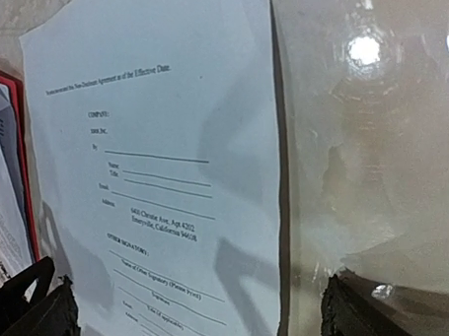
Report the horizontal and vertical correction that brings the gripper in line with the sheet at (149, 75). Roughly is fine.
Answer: 2 centimeters left, 5 centimeters up
